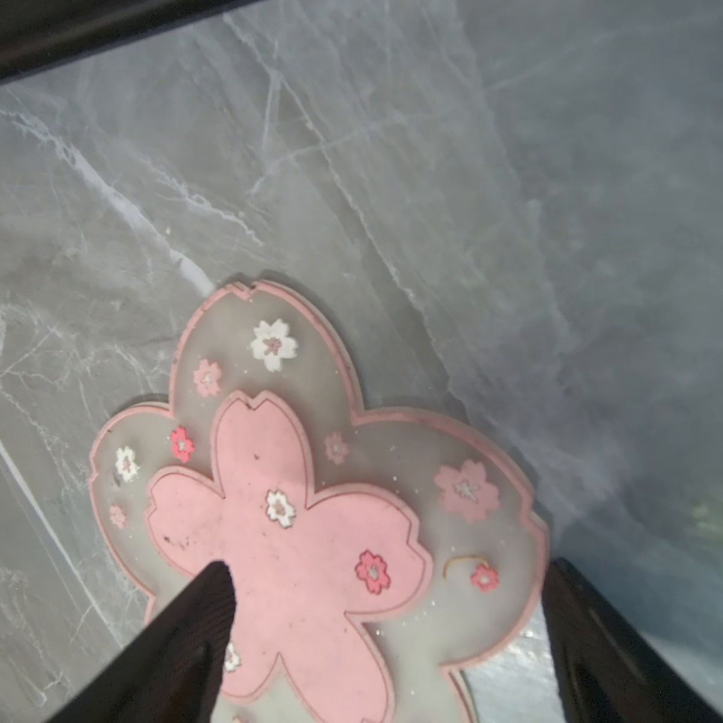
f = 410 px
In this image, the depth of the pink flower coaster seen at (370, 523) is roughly 11.1 centimetres.
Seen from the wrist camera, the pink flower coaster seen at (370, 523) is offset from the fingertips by 0.3 centimetres left.
